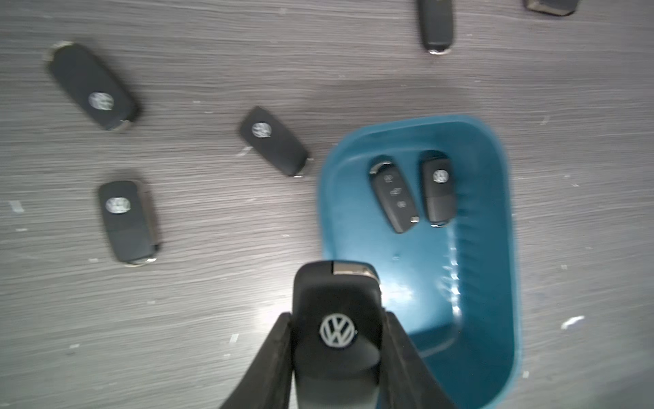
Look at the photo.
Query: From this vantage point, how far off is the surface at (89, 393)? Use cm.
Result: It's 20.3 centimetres away.
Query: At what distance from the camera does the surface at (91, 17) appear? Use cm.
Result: Its depth is about 18.8 centimetres.
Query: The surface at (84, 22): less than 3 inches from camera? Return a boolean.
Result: False
